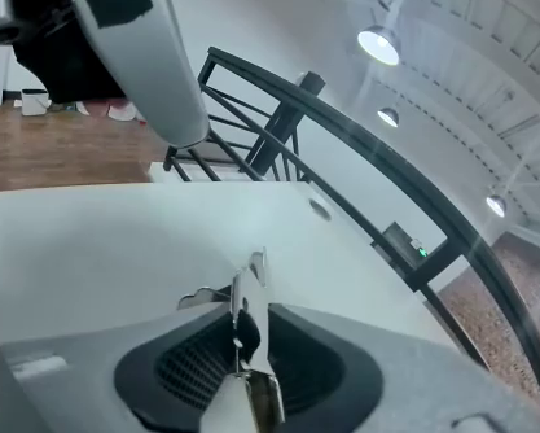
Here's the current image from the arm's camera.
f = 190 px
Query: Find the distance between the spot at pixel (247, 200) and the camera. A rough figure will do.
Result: Maybe 280 mm.
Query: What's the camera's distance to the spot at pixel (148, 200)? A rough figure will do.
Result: 169 mm.
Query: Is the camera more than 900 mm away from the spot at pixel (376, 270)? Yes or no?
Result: no
